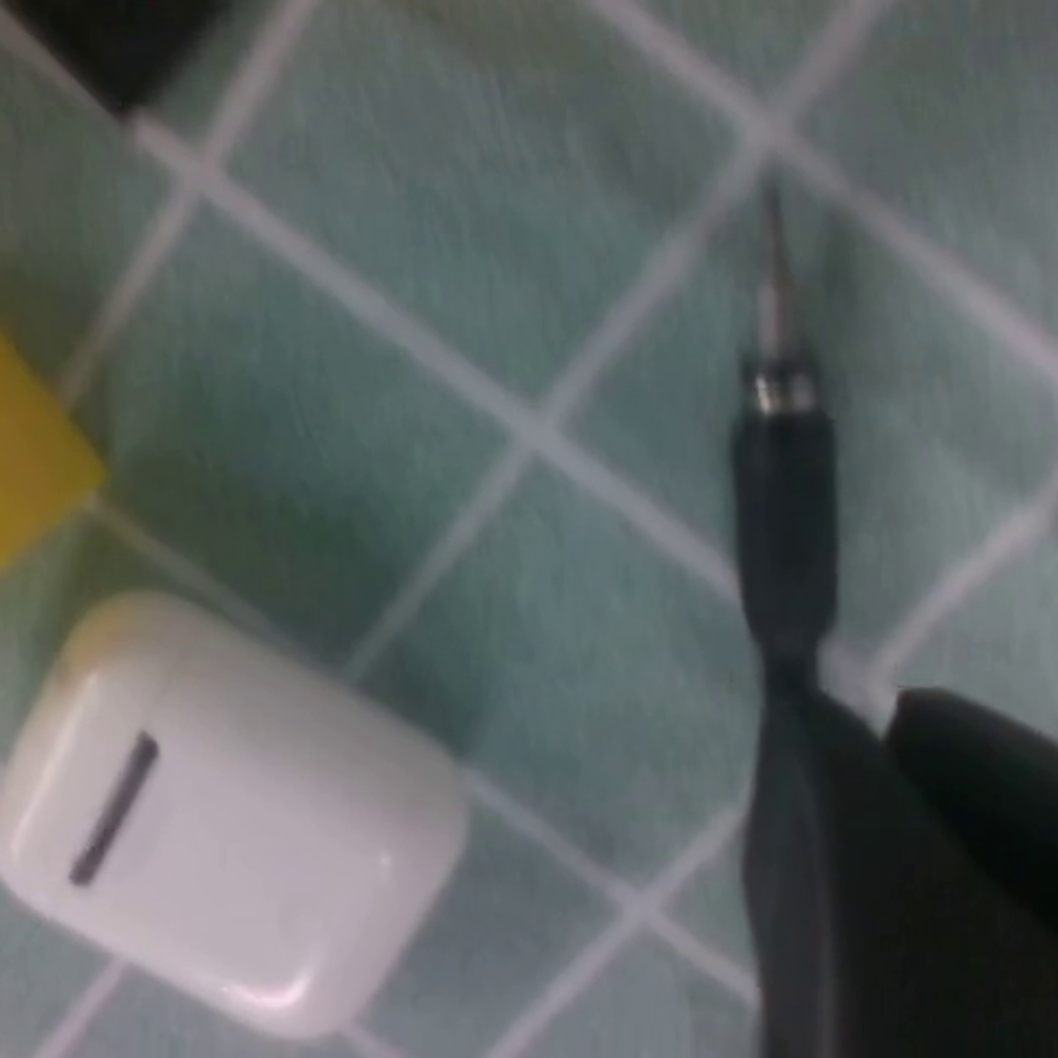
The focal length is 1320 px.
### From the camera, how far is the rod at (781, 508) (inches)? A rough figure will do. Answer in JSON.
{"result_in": 7}

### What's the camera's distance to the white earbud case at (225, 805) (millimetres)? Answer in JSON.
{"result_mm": 171}

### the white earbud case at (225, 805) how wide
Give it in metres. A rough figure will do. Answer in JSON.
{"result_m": 0.06}

